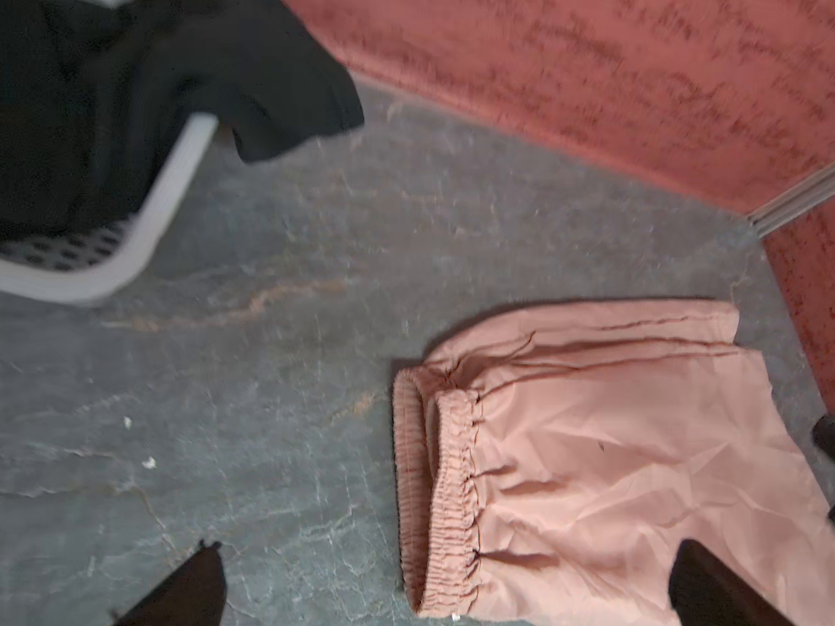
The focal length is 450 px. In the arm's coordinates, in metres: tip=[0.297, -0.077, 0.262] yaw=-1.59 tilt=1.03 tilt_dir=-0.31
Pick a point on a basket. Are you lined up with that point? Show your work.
Basket: pixel (103, 267)
Where the gripper would land if lowered vertically: (274, 576)
Offset right in the picture ≈ -0.116 m
Offset up in the picture ≈ 0.126 m
Picture right, in the arm's axes = (cos(yaw), sin(yaw)) = (cos(-1.59), sin(-1.59)) = (-0.019, -1.000)
Picture up, in the arm's axes = (-sin(yaw), cos(yaw)) = (1.000, -0.019)
Move = offset right × picture right + offset up × picture up = -0.116 × (-0.019, -1.000) + 0.126 × (1.000, -0.019) = (0.128, 0.114) m
Target = tip + move = (0.297, -0.077) + (0.128, 0.114) = (0.425, 0.037) m
Distance to move = √(0.128² + 0.114²) = 0.171 m
Lined up (within 0.02 m)? 0.171 ≥ 0.02, so no
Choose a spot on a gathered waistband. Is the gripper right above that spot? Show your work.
Gathered waistband: pixel (436, 483)
Where the gripper would land if lowered vertically: (274, 576)
Offset right in the picture ≈ 0.091 m
Offset up in the picture ≈ 0.052 m
Picture right, in the arm's axes = (cos(yaw), sin(yaw)) = (cos(-1.59), sin(-1.59)) = (-0.019, -1.000)
Picture up, in the arm's axes = (-sin(yaw), cos(yaw)) = (1.000, -0.019)
Move = offset right × picture right + offset up × picture up = 0.091 × (-0.019, -1.000) + 0.052 × (1.000, -0.019) = (0.050, -0.092) m
Target = tip + move = (0.297, -0.077) + (0.050, -0.092) = (0.347, -0.169) m
Distance to move = √(0.050² + (-0.092)²) = 0.105 m
Lined up (within 0.02 m)? 0.105 ≥ 0.02, so no
